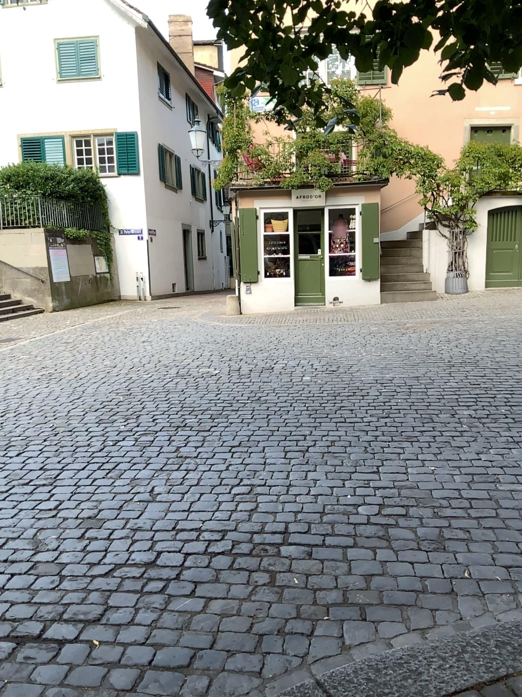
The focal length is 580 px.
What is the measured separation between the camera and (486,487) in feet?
12.1

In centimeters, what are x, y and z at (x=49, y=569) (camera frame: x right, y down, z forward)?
(-110, 114, 297)

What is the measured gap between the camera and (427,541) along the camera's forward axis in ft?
10.1

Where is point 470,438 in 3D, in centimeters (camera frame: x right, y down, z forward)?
(164, 72, 453)

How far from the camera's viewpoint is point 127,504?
145 inches

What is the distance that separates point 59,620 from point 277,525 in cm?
127

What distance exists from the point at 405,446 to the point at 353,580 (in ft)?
6.06

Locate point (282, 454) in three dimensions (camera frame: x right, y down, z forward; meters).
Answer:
(0.16, 0.83, 4.43)

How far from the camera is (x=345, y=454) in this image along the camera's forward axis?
14.3ft

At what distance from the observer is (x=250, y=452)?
14.8ft

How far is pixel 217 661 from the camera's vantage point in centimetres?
225

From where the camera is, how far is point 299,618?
2492mm

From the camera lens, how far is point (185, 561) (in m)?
2.99

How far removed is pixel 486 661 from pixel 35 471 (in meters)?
3.35

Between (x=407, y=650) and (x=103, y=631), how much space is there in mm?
1260

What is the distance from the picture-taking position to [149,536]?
326cm
